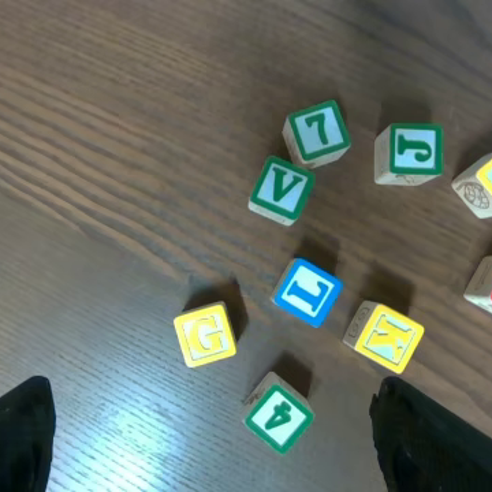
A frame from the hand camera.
1. After applying np.flipud to the image, which would appear higher, the cube @ x=313, y=130 or the yellow block @ x=204, y=332? Answer in JSON.
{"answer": "the yellow block"}
2. Would a line sliding down from the top of the photo reach the cube @ x=313, y=130 before the yellow block @ x=204, y=332? Answer in JSON.
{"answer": "yes"}
